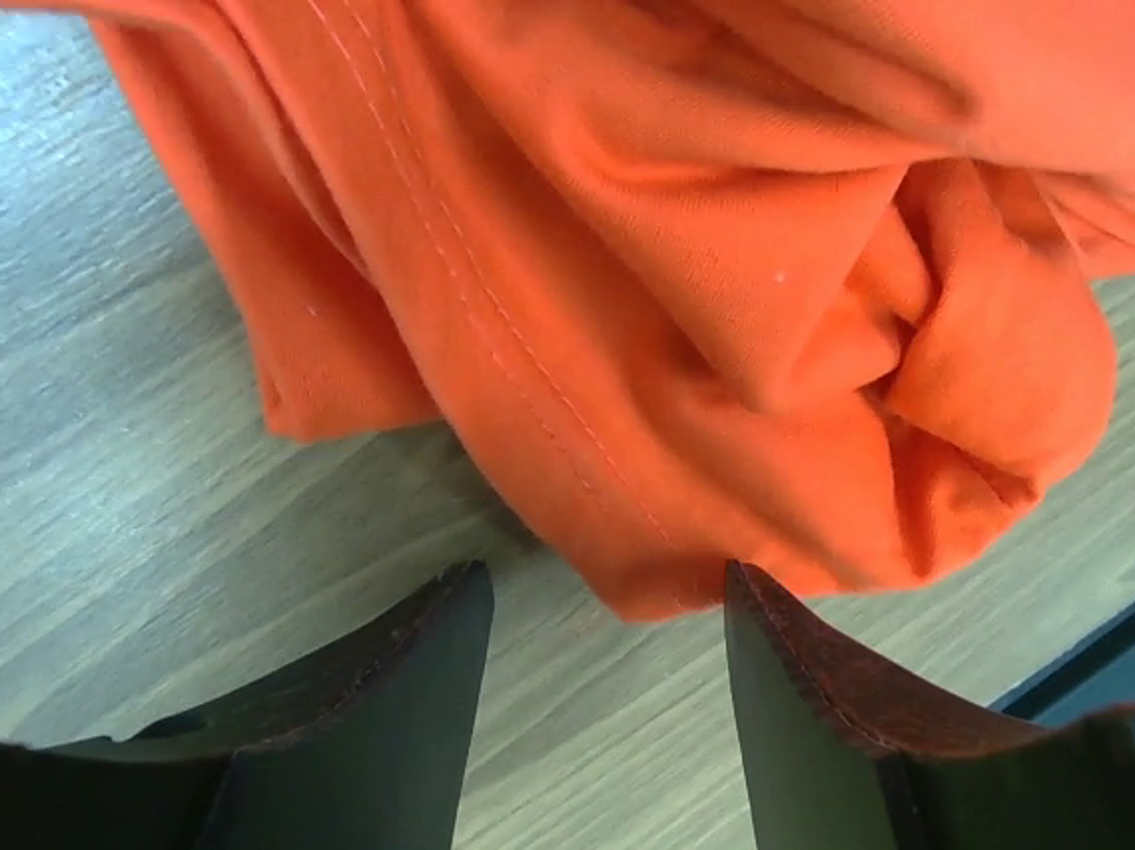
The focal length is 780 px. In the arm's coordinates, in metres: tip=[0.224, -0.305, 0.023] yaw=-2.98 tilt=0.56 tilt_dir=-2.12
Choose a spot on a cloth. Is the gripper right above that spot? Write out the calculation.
Cloth: pixel (731, 270)
Where the gripper would land: (605, 575)
Error right in the image ~ 0.007 m
Error up in the image ~ 0.063 m
Image right, in the arm's axes = (cos(yaw), sin(yaw)) = (cos(-2.98), sin(-2.98)) = (-0.987, -0.161)
Image up, in the arm's axes = (-sin(yaw), cos(yaw)) = (0.161, -0.987)
Move = error right * image right + error up * image up = 0.007 * (-0.987, -0.161) + 0.063 * (0.161, -0.987) = (0.003, -0.063) m
New position = tip + move = (0.224, -0.305) + (0.003, -0.063) = (0.227, -0.368) m
Distance to move = sqrt(0.003**2 + (-0.063)**2) = 0.063 m
Lined up (within 0.02 m)? 0.063 >= 0.02, so no
